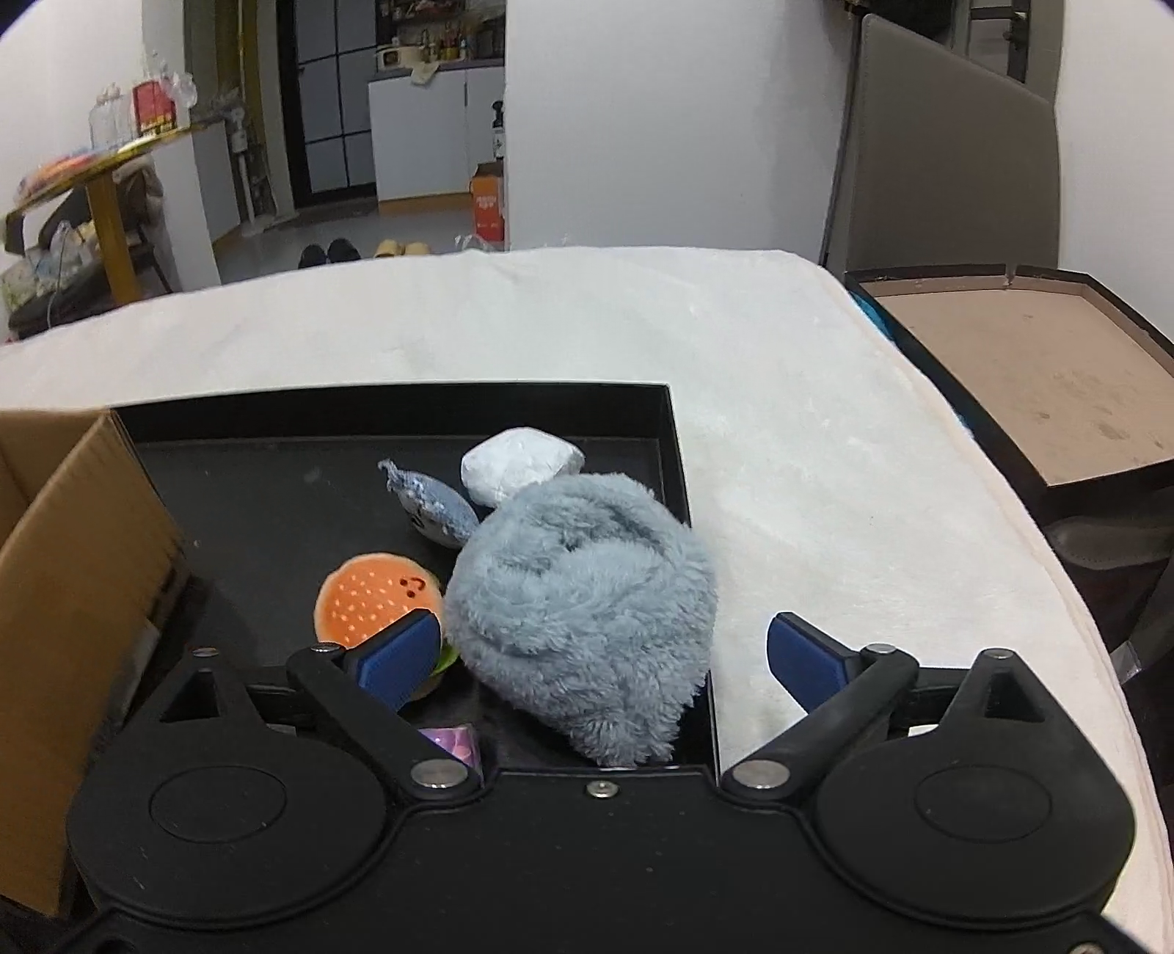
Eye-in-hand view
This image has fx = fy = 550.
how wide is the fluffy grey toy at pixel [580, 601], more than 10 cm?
no
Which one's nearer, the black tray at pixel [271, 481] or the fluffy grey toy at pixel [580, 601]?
Pretty sure it's the fluffy grey toy.
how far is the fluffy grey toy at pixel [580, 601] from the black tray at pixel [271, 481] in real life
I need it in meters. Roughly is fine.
That's roughly 0.19 m.
